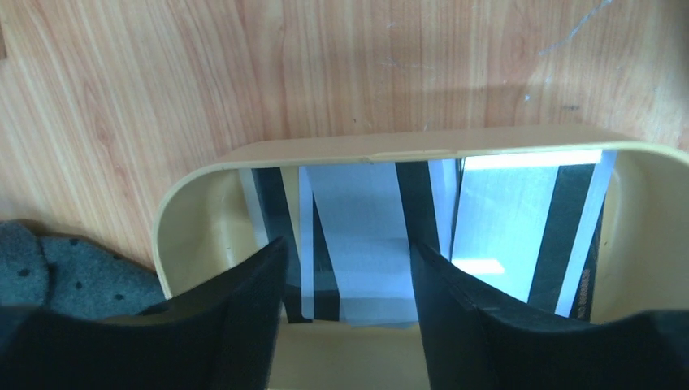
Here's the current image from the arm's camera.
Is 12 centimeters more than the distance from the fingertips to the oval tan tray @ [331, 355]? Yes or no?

yes

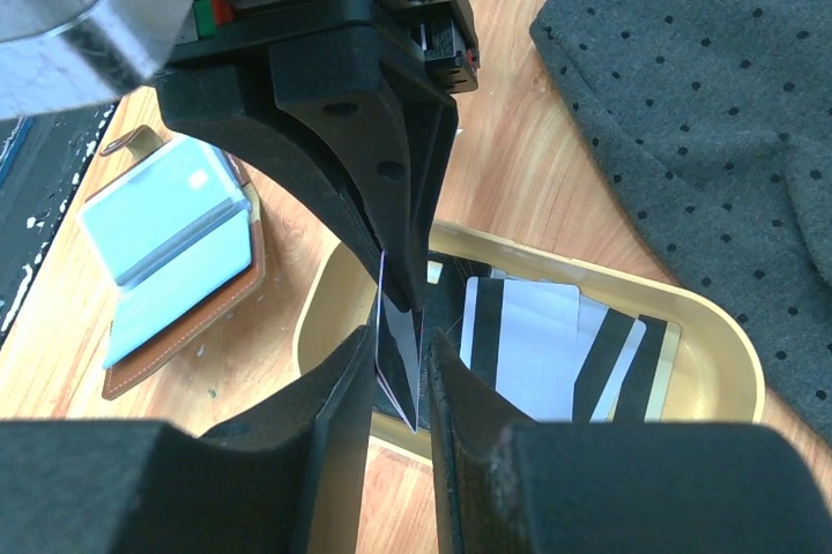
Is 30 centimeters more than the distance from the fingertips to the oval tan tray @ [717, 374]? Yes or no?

yes

